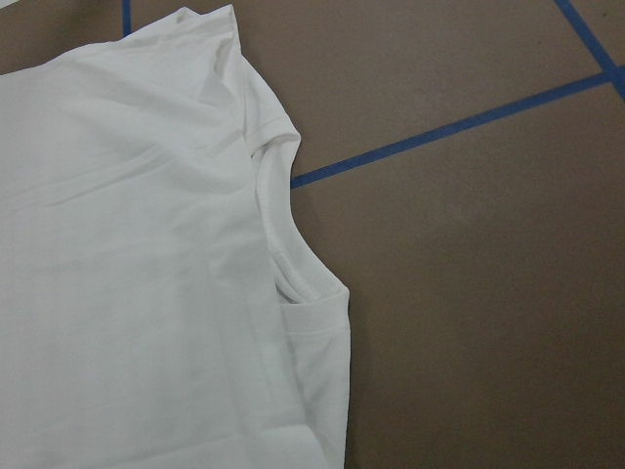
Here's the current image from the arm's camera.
**Question:** How far does the surface at (x=593, y=95) sit from the surface at (x=114, y=417), in millimeters?
**Answer:** 418 mm

**Question:** What's the distance to the surface at (x=221, y=191) from the camera position, in millimeters?
**Answer:** 368 mm

**Question:** What's the depth of the surface at (x=448, y=288) in this frame, in millimeters?
**Answer:** 302 mm

**Question:** How far off is the surface at (x=359, y=40) from whoever took this picture, in millimeters?
**Answer:** 410 mm

**Question:** how far away is the surface at (x=377, y=268) from the camera in this shot
Give it in millimeters.
**Answer:** 319 mm

**Question:** Please estimate how far the surface at (x=359, y=40) lies from the surface at (x=448, y=288). Give it in millimeters.
**Answer:** 243 mm

**Question:** How far into the scene is the surface at (x=593, y=95), counting from the camera, in millimeters?
**Answer:** 334 mm

